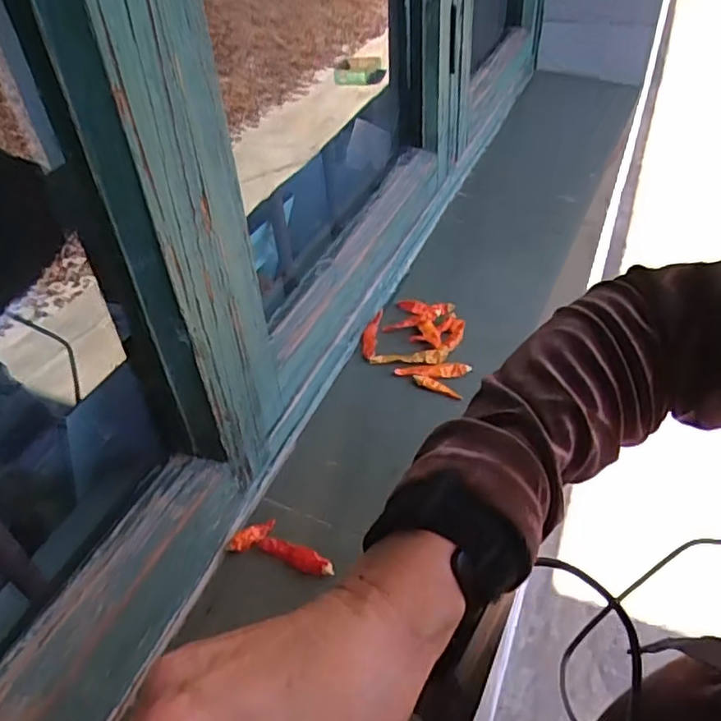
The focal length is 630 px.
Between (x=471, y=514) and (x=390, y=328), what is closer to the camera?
(x=471, y=514)

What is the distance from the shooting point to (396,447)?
0.496 m

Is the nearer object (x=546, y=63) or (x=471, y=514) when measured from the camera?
(x=471, y=514)

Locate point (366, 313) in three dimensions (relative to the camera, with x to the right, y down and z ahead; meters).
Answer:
(0.006, -0.046, 0.604)

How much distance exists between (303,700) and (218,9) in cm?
102.3

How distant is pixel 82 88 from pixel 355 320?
354 millimetres

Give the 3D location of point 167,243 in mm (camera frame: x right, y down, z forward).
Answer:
(-91, -55, 294)

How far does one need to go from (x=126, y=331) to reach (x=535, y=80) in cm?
135.6

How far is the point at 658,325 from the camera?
11.21 inches

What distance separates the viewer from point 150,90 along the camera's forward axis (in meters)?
0.267

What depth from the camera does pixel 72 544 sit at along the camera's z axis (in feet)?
1.383

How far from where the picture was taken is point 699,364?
0.890 ft

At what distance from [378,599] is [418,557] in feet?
0.066

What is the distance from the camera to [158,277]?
301 millimetres

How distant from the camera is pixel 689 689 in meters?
0.371

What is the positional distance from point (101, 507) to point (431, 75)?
0.535 metres

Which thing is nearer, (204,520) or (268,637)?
(268,637)

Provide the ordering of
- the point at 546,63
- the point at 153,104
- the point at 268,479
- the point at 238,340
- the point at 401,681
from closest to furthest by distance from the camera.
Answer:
the point at 401,681, the point at 153,104, the point at 238,340, the point at 268,479, the point at 546,63

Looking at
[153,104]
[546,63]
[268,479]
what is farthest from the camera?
[546,63]

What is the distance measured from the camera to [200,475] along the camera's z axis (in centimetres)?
38.0

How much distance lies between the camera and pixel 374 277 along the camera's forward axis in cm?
60.1

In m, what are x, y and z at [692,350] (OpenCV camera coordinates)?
(0.146, -0.004, 0.274)

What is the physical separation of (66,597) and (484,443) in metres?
0.228
